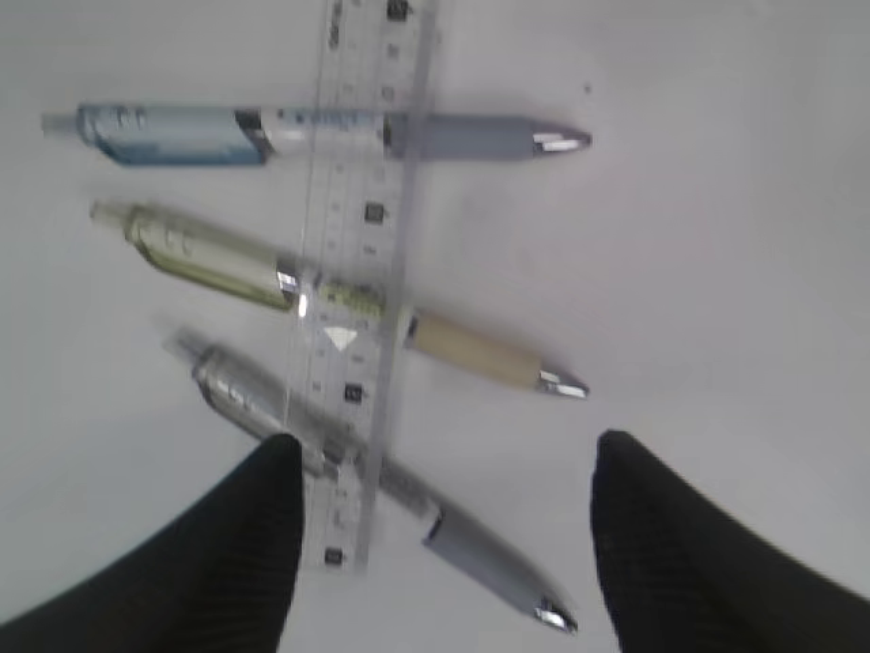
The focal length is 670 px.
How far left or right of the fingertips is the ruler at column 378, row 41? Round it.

2 centimeters left

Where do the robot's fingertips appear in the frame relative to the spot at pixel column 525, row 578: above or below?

above

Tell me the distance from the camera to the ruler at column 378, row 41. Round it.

about 18 centimeters

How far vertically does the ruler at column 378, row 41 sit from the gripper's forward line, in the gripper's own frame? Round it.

7 centimeters up

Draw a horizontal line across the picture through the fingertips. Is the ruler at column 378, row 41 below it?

no

